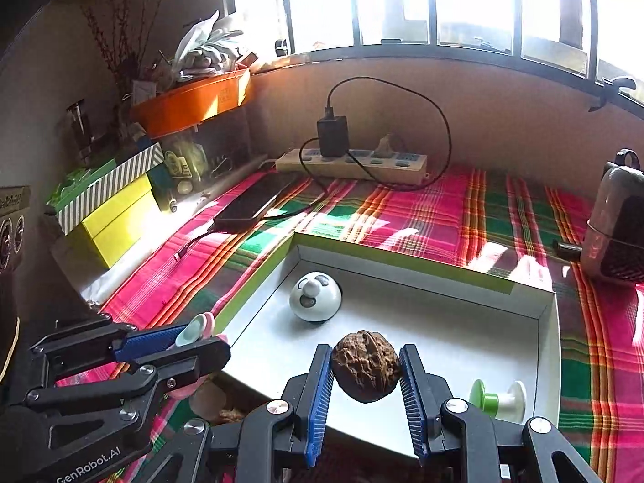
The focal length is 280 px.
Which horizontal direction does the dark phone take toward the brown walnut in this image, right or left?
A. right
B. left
A
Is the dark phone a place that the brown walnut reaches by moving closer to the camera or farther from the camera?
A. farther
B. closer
A
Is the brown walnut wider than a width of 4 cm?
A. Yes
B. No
B
